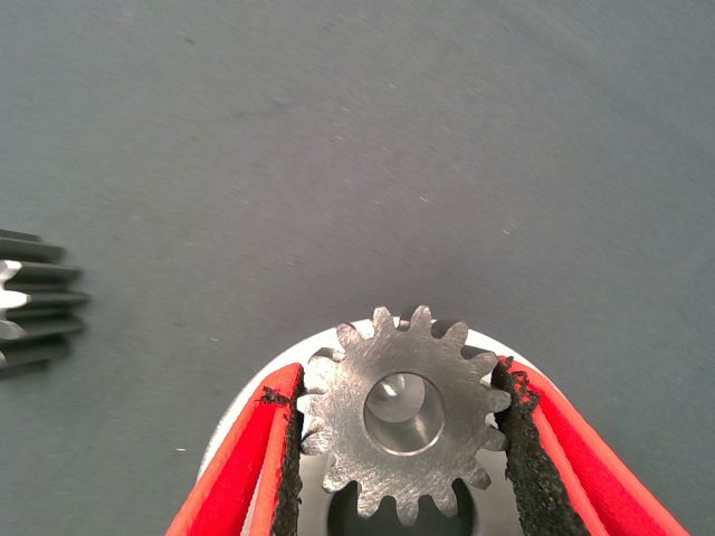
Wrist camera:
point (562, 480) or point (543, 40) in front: Point (562, 480)
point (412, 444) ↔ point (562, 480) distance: 27 mm
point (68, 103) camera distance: 154 mm
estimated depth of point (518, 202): 154 mm
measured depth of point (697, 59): 156 mm
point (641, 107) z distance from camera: 155 mm
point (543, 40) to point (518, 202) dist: 61 mm
